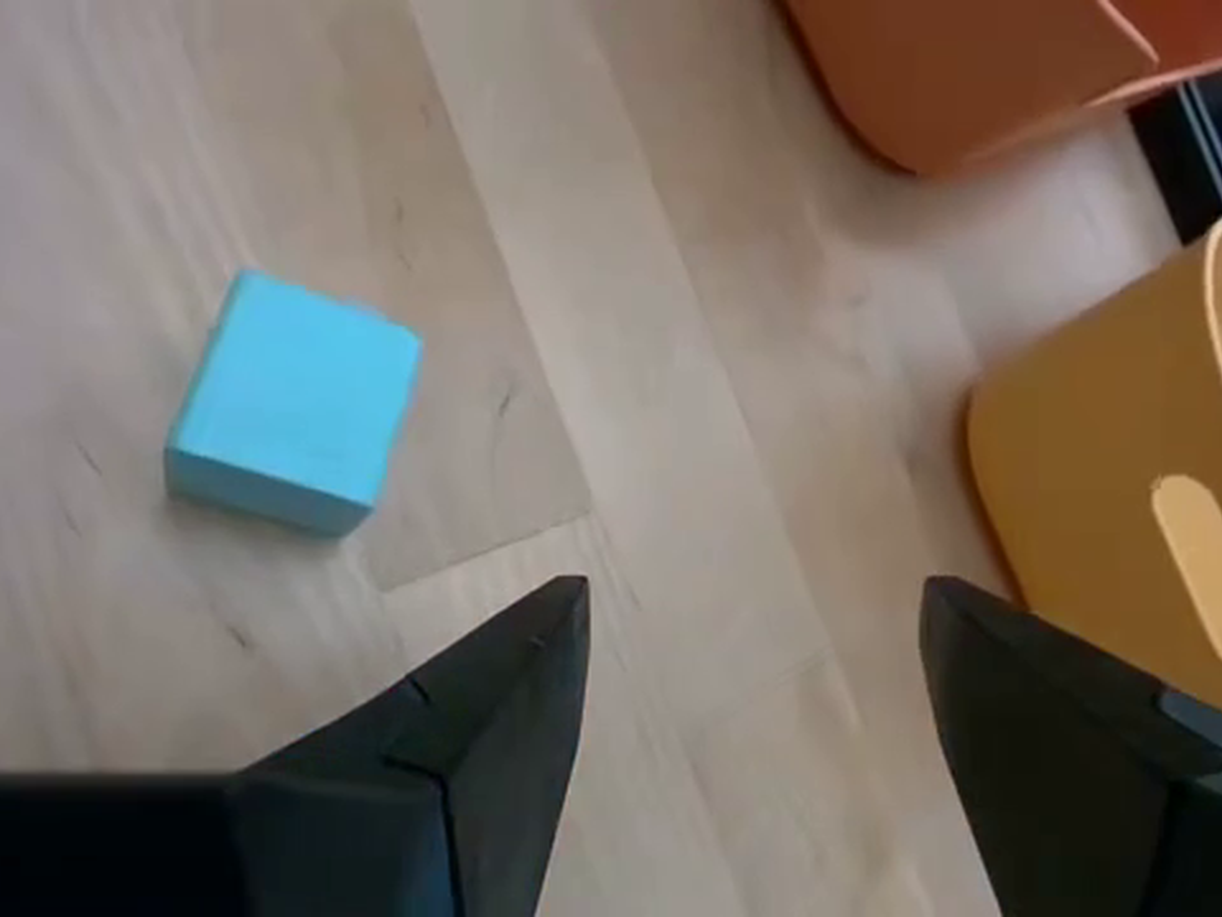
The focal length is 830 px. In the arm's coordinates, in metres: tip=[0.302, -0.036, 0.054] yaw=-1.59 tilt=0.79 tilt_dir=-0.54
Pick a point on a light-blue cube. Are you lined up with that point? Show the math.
Light-blue cube: pixel (283, 431)
Going straight down, the gripper lands at: (577, 646)
Error right in the picture ≈ -0.060 m
Error up in the picture ≈ 0.026 m
Picture right, in the arm's axes = (cos(yaw), sin(yaw)) = (cos(-1.59), sin(-1.59)) = (-0.019, -1.000)
Picture up, in the arm's axes = (-sin(yaw), cos(yaw)) = (1.000, -0.019)
Move = error right × picture right + error up × picture up = -0.060 × (-0.019, -1.000) + 0.026 × (1.000, -0.019) = (0.027, 0.060) m
Goal = tip + move = (0.302, -0.036) + (0.027, 0.060) = (0.329, 0.024) m
Length of the move = √(0.027² + 0.060²) = 0.066 m
Lined up (within 0.02 m)? 0.066 ≥ 0.02, so no
